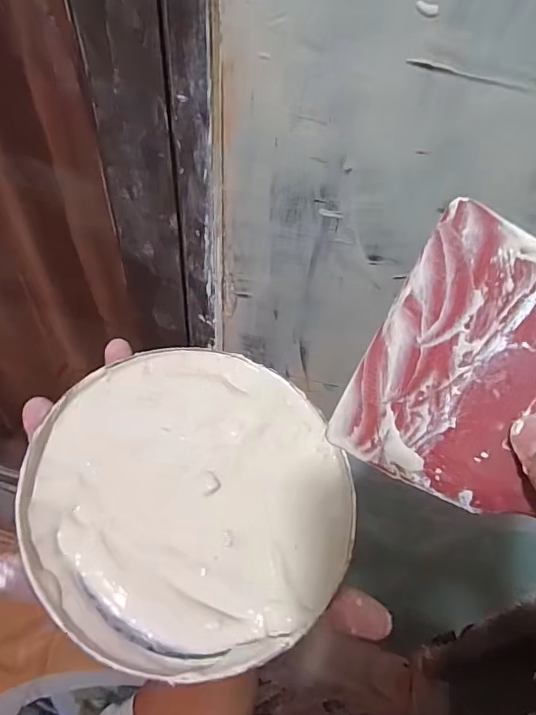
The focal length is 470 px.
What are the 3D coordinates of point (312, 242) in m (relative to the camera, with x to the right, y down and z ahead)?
(0.039, -0.100, 0.419)

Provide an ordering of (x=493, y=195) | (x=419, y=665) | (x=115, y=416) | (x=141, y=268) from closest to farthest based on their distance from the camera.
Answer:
(x=115, y=416) → (x=493, y=195) → (x=141, y=268) → (x=419, y=665)

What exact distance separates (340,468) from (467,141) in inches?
9.52

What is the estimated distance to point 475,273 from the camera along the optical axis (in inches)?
7.89

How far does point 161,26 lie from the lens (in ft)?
1.098

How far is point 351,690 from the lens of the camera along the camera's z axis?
123.1cm

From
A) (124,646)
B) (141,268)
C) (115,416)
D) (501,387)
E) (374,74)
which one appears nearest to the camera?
(124,646)

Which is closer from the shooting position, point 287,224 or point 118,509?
point 118,509

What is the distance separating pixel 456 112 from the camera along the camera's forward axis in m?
0.318

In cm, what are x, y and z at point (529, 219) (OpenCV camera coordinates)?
(18.9, -9.9, 35.1)

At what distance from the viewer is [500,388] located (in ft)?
0.654

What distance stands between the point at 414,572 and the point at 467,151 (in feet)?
2.514

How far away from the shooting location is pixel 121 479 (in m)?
0.215

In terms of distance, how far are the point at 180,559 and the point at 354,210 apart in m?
0.296

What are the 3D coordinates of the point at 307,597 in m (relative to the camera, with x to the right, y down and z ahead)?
(0.017, 0.106, 0.204)

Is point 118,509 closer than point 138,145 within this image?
Yes

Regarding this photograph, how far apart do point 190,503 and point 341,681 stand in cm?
133.6

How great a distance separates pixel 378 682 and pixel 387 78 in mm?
1418

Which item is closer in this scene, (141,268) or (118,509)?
(118,509)

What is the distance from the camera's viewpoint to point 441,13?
0.930 feet

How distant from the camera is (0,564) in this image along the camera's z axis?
0.173 m

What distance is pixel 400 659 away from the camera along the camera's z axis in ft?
4.162

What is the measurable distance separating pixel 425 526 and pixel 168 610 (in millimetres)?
775
